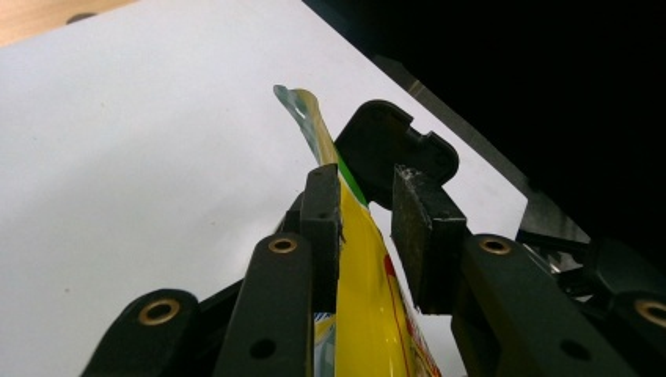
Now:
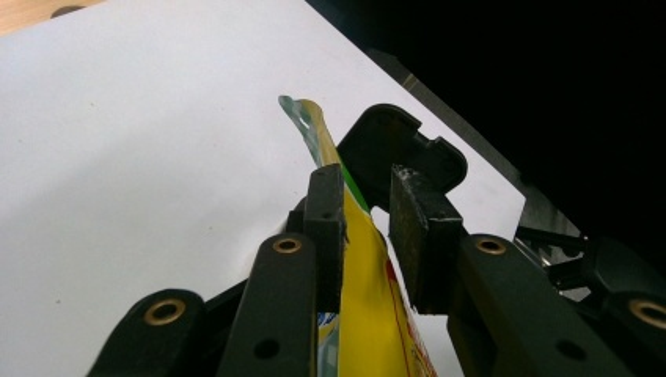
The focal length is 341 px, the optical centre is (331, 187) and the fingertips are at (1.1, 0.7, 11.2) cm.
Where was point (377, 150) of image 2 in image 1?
[373, 146]
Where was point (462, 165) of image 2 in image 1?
[453, 159]
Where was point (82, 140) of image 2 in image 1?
[92, 138]
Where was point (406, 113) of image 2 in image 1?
[398, 109]
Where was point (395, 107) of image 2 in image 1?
[386, 103]
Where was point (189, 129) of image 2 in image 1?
[194, 129]
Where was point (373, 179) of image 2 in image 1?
[370, 175]
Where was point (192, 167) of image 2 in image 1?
[196, 165]
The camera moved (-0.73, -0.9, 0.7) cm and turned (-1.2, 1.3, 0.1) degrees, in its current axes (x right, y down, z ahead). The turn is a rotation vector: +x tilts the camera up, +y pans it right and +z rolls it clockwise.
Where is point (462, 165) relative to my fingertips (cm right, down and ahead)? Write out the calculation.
Same point in image 1: (453, 159)
Lens distortion: small
With the camera's turn undone = (453, 159) rotated by (1.2, -1.3, -0.1) degrees = (445, 152)
Disparity in x = 445 - 462 = -17 px
Pixels from centre = 445 - 331 = 114 px
Depth = (focal length * move right - pixels from centre * move ahead) / disparity = (341 * (-0.73) - 114 * 0.7) / (-17) = (-248.93 - 79.8) / (-17) = -328.73 / (-17) = 19.3 cm
Right of the camera = (x - centre x) * depth / focal length = (462 - 331) * 19.3 / 341 = 7.4 cm
Down from the camera = (y - centre y) * depth / focal length = (165 - 187) * 19.3 / 341 = -1.2 cm
From the fingertips = (right, down, depth) - fingertips = (7.4, -1.2, 19.3) - (1.1, 0.7, 11.2) = (6.3, -1.9, 8.1) cm
Would closing now pinch that exact spot? no
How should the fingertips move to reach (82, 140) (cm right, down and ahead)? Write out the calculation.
Same point in image 1: (92, 138)
Lens distortion: small
With the camera's turn undone = (92, 138) rotated by (1.2, -1.3, -0.1) degrees = (79, 130)
Disparity in y = 130 - 140 = -10 px
Pixels from centre = 130 - 187 = -57 px
Depth = (focal length * move down - pixels from centre * move ahead) / disparity = (341 * (-0.9) - (-57) * 0.7) / (-10) = (-306.9 - (-39.9)) / (-10) = -267 / (-10) = 26.7 cm
Right of the camera: about -19.7 cm
Down from the camera: about -3.7 cm
From the fingertips = (right, down, depth) - fingertips = (-19.7, -3.7, 26.7) - (1.1, 0.7, 11.2) = (-20.8, -4.4, 15.5) cm
Would closing now pinch that exact spot? no
